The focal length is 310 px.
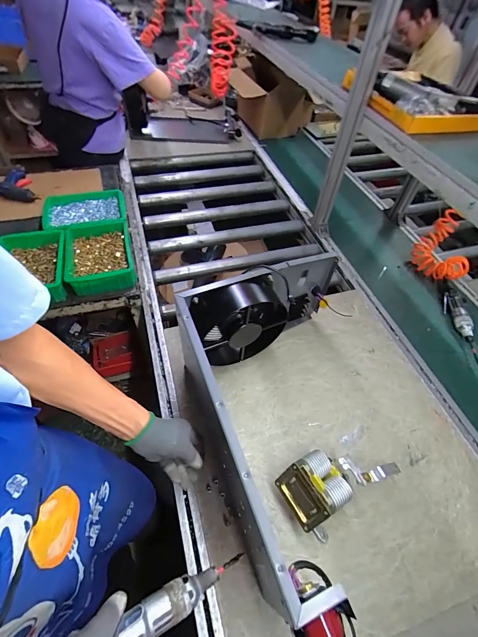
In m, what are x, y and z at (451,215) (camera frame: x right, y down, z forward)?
(0.651, -0.318, 0.956)

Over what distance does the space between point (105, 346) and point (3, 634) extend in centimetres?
90.2

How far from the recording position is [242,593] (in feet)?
1.699

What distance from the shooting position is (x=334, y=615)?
1.158ft

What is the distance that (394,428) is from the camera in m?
0.701

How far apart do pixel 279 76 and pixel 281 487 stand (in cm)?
151.6

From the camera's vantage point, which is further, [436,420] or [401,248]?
[401,248]

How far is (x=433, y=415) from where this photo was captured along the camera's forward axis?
28.40 inches

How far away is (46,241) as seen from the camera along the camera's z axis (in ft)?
3.066

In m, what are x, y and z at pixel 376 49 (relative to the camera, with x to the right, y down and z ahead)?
(0.314, -0.616, 0.713)

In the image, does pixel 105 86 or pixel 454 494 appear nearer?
pixel 454 494

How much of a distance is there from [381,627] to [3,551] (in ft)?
1.888

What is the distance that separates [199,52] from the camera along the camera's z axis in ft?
5.543

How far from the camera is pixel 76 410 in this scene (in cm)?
44.9

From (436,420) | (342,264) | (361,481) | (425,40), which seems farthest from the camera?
(425,40)

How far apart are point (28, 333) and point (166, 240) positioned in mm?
727

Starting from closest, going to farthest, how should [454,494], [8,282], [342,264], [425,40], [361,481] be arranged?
1. [8,282]
2. [361,481]
3. [454,494]
4. [342,264]
5. [425,40]

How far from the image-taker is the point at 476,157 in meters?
0.689

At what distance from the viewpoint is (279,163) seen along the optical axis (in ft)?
4.695

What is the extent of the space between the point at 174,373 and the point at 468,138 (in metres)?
0.884

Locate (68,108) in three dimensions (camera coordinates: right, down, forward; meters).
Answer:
(-0.646, -0.795, 1.179)

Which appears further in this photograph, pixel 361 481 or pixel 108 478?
pixel 361 481

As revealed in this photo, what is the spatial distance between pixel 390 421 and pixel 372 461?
0.350 ft
